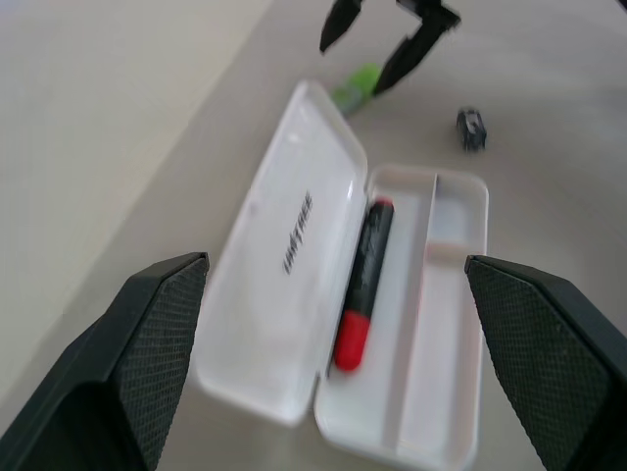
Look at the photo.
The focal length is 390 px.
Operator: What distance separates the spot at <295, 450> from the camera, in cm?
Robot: 21.3 cm
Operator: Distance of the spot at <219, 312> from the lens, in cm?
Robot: 16.7 cm
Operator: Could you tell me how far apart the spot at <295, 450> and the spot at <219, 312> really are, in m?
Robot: 0.102 m
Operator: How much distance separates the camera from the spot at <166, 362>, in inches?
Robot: 2.9 in
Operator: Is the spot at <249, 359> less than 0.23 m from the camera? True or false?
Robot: true
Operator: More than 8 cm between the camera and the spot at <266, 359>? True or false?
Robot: true
